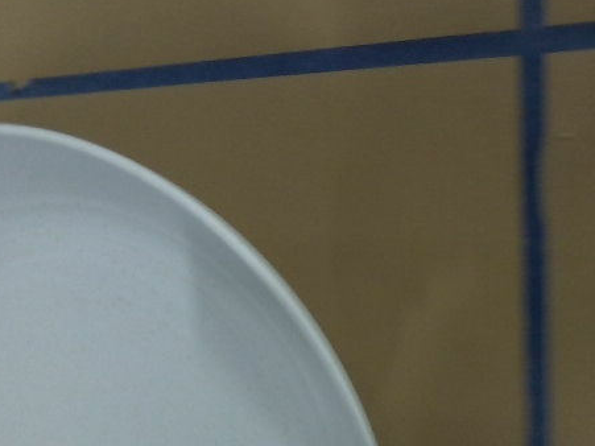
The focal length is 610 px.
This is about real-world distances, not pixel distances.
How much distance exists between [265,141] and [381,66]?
0.064 meters

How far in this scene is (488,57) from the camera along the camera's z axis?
0.246m

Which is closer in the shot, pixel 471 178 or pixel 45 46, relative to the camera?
pixel 471 178

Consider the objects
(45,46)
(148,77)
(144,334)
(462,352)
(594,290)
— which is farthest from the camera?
(45,46)

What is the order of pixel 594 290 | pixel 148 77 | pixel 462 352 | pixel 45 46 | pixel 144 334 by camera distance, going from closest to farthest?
pixel 144 334 → pixel 594 290 → pixel 462 352 → pixel 148 77 → pixel 45 46

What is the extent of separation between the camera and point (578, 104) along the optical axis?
0.765 ft

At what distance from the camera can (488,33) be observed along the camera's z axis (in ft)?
0.803

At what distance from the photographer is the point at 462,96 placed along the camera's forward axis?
251 millimetres

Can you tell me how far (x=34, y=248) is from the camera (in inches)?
7.28

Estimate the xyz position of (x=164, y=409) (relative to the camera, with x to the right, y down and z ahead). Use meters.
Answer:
(-0.038, 0.054, 0.176)

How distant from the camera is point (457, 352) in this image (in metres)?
0.262

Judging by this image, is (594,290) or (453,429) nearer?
(594,290)

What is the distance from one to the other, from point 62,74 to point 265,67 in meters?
0.116

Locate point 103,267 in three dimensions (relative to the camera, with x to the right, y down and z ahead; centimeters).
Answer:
(-5.6, 1.3, 18.1)

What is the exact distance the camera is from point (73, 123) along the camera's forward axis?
1.082 ft

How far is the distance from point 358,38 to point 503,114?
0.070m

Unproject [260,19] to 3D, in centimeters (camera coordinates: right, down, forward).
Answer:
(-1.6, -9.2, 28.3)

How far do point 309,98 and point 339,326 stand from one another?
105mm

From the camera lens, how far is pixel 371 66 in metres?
0.265

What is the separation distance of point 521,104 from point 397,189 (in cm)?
6.1

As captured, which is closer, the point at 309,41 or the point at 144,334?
the point at 144,334

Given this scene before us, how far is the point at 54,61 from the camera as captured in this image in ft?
1.084

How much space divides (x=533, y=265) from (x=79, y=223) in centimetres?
17.4
